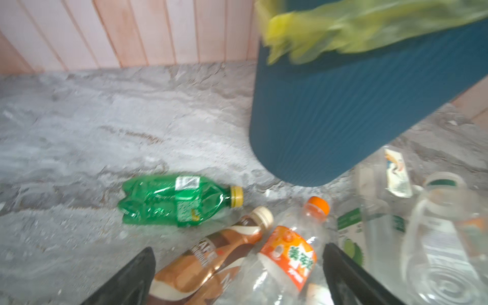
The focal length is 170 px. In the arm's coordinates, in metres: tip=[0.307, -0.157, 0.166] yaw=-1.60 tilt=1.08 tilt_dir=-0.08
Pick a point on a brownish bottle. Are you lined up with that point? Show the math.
Brownish bottle: at (211, 253)
Going straight down, the gripper lands at: (228, 271)
Offset right in the picture ≈ -0.019 m
Offset up in the picture ≈ 0.014 m
Picture right, in the arm's axes = (cos(yaw), sin(yaw)) = (cos(-1.60), sin(-1.60)) = (-0.029, -1.000)
Picture up, in the arm's axes = (-sin(yaw), cos(yaw)) = (1.000, -0.029)
Move = offset right × picture right + offset up × picture up = -0.019 × (-0.029, -1.000) + 0.014 × (1.000, -0.029) = (0.015, 0.019) m
New position = tip + move = (0.307, -0.157) + (0.015, 0.019) = (0.322, -0.138) m
Distance to move = √(0.015² + 0.019²) = 0.024 m
Lined up (within 0.02 m)? 0.024 ≥ 0.02, so no
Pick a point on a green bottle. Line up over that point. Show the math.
Green bottle: at (174, 200)
Going straight down, the gripper lands at: (228, 271)
Offset right in the picture ≈ -0.073 m
Offset up in the picture ≈ 0.075 m
Picture right, in the arm's axes = (cos(yaw), sin(yaw)) = (cos(-1.60), sin(-1.60)) = (-0.029, -1.000)
Picture up, in the arm's axes = (-sin(yaw), cos(yaw)) = (1.000, -0.029)
Move = offset right × picture right + offset up × picture up = -0.073 × (-0.029, -1.000) + 0.075 × (1.000, -0.029) = (0.077, 0.071) m
New position = tip + move = (0.307, -0.157) + (0.077, 0.071) = (0.384, -0.086) m
Distance to move = √(0.077² + 0.071²) = 0.105 m
Already lined up (within 0.02 m)? 0.105 ≥ 0.02, so no
